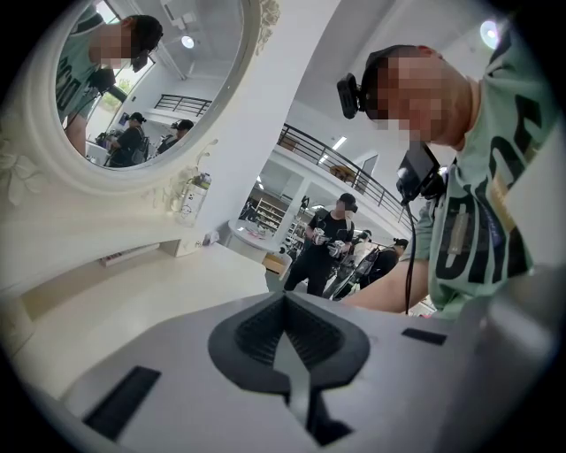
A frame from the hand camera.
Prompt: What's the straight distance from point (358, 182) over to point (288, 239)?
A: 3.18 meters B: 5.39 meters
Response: A: 3.18 meters

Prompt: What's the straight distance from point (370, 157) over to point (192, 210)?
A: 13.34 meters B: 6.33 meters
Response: B: 6.33 meters

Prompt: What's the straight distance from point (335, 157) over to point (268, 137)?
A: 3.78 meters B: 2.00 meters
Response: A: 3.78 meters

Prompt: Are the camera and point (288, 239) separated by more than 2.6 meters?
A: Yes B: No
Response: A: Yes

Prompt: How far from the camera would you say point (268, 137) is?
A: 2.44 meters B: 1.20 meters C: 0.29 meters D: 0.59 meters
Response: B: 1.20 meters

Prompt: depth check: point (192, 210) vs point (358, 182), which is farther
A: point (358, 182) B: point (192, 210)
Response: A: point (358, 182)

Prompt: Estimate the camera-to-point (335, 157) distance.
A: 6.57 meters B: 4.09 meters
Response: B: 4.09 meters

